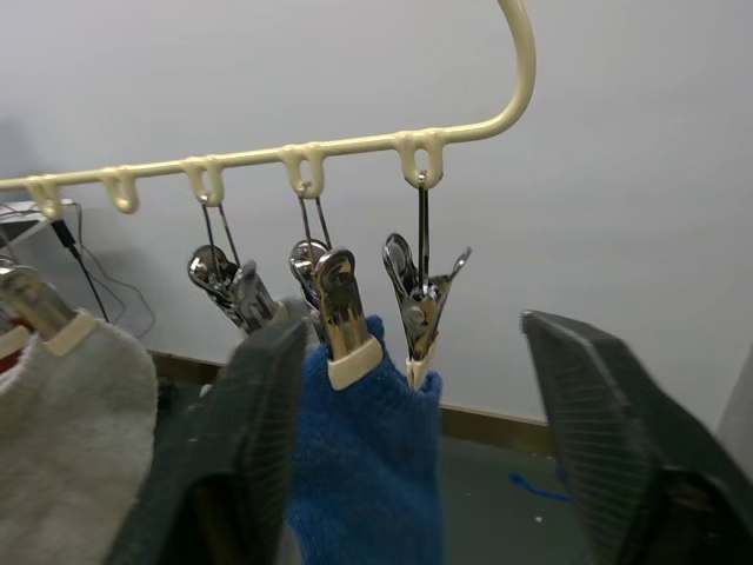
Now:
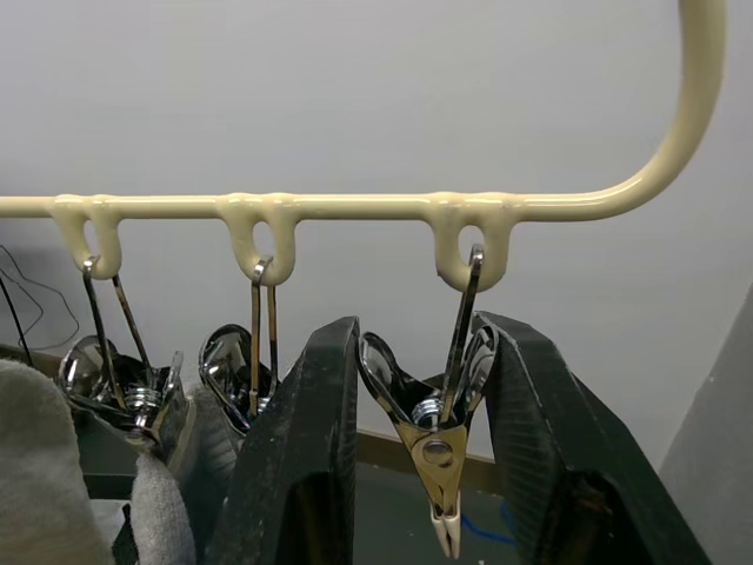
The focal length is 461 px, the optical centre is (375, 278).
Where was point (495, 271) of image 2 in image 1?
moved
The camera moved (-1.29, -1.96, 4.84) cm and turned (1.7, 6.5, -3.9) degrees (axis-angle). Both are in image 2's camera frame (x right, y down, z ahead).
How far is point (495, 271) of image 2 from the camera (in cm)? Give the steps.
In image 1: it moved, so can't triangulate
Depth ≈ 11.0 cm
